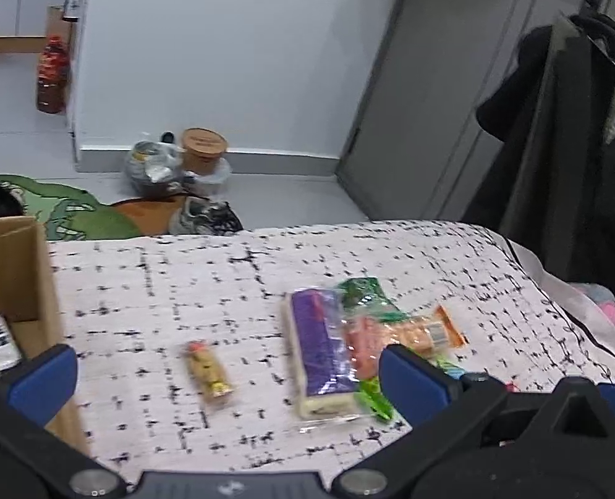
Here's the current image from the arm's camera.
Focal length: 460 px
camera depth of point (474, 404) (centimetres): 8.8
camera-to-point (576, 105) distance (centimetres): 49.9
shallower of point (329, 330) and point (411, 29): point (329, 330)
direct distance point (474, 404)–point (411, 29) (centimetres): 147.1
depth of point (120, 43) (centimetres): 111.9
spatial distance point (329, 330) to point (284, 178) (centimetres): 129.1
